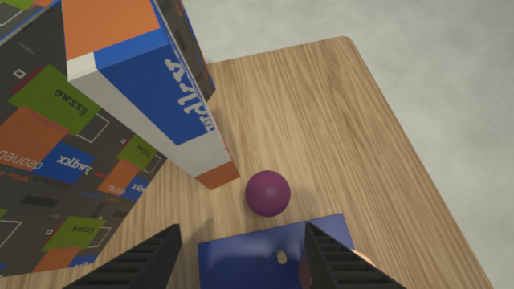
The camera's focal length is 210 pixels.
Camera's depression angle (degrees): 65 deg
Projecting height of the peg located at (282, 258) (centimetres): 4 centimeters
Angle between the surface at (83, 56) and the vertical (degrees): 90 deg
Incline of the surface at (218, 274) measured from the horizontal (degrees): 0 deg
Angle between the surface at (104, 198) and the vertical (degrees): 0 deg
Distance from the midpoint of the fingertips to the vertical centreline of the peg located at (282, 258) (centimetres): 3 centimeters
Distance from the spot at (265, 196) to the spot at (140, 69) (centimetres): 12 centimeters
